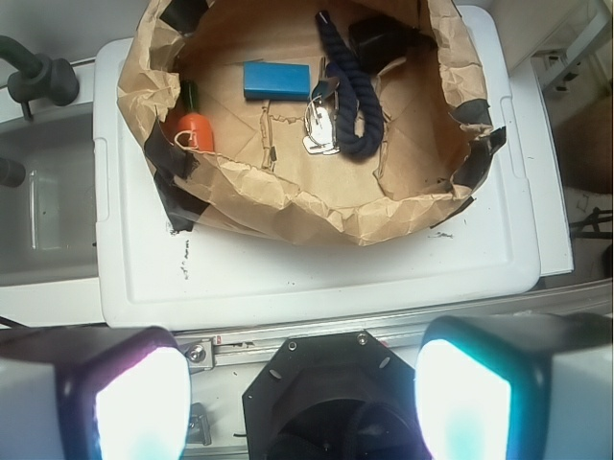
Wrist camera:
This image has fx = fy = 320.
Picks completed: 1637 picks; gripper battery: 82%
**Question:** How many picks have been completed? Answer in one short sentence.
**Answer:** 1637 picks have been completed.

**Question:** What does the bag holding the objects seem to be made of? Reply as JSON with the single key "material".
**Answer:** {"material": "paper"}

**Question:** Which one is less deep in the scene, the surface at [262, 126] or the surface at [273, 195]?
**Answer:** the surface at [273, 195]

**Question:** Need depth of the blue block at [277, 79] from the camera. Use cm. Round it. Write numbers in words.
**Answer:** twenty-nine centimetres

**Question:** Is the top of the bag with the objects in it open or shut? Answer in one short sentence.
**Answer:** The top of the bag is open.

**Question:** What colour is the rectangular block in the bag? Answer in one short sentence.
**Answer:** The block is blue.

